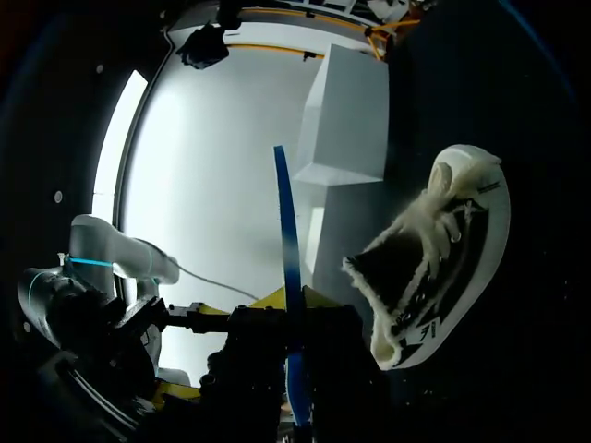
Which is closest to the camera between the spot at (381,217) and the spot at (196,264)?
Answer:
The spot at (381,217).
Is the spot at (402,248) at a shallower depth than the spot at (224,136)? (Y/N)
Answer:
Y.
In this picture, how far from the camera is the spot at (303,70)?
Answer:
1.43 m.
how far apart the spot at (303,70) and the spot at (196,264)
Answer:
2.02 m.
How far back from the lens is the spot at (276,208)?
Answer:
1.56 m.
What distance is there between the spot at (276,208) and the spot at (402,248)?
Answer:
1.45 m.
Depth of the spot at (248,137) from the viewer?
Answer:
1.47 m.
